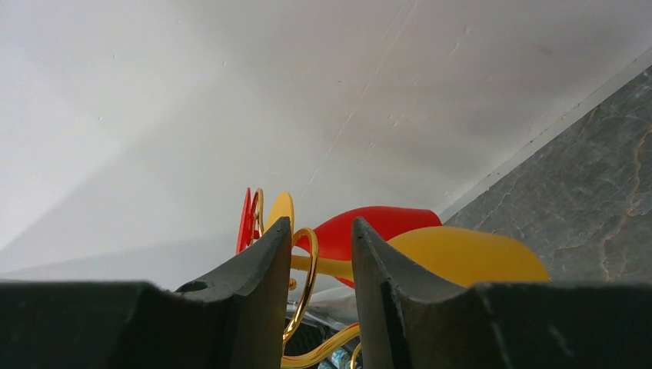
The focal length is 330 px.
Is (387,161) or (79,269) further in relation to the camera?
(79,269)

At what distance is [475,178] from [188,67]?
42.2 cm

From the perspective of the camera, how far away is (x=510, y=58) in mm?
349

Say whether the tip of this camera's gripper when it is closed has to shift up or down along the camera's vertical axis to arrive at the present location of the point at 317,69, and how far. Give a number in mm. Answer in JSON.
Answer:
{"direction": "up", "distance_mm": 144}

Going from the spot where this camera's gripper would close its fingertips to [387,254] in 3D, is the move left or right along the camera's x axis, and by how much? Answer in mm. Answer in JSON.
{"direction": "right", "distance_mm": 20}

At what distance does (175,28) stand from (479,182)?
44.8 centimetres

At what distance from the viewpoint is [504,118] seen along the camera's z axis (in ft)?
1.361

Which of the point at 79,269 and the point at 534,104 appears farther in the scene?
the point at 79,269

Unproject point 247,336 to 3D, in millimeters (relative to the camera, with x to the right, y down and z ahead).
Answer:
(-15, 30, 66)

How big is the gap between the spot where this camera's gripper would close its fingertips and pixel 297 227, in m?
0.497

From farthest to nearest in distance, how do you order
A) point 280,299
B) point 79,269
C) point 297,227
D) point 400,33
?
point 79,269 → point 297,227 → point 400,33 → point 280,299

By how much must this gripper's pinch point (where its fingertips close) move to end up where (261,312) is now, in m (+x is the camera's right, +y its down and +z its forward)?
(-0.013, 0.014, -0.070)

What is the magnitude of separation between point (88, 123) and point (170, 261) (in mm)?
432

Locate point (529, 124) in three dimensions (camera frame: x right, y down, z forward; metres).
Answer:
(0.262, -0.078, 0.422)

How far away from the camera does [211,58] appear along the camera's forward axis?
0.355m

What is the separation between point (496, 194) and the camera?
18.51 inches

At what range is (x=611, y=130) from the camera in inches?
13.54

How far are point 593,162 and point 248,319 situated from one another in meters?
0.421

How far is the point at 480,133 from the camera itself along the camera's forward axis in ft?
1.434

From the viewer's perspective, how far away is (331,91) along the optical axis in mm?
387

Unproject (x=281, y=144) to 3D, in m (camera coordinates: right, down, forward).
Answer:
(-0.059, -0.057, 0.460)

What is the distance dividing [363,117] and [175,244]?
0.508 m

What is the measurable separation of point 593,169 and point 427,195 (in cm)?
23.2

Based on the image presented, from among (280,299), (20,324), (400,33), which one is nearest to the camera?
(20,324)

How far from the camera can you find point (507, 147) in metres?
0.451

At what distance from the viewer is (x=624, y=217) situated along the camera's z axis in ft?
1.039

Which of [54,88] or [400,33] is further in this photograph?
[54,88]
